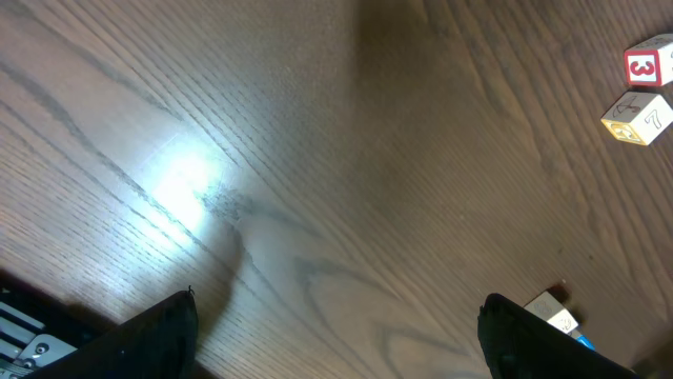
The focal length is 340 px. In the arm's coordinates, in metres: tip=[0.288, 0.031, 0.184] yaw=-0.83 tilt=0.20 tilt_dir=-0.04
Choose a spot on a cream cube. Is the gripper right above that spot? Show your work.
Cream cube: pixel (648, 58)
Spot straight below the gripper: (304, 157)
Error right in the picture ~ 0.267 m
Error up in the picture ~ 0.081 m
Picture right, in the arm's axes = (cos(yaw), sin(yaw)) = (cos(-0.83), sin(-0.83)) = (0.675, -0.738)
Picture up, in the arm's axes = (-sin(yaw), cos(yaw)) = (0.738, 0.675)
Move = error right * picture right + error up * picture up = 0.267 * (0.675, -0.738) + 0.081 * (0.738, 0.675) = (0.240, -0.142) m
Goal = tip + move = (0.288, 0.031) + (0.240, -0.142) = (0.528, -0.111) m
Distance to move = sqrt(0.240**2 + (-0.142)**2) = 0.279 m
Lined up (within 0.02 m)? 0.279 >= 0.02, so no
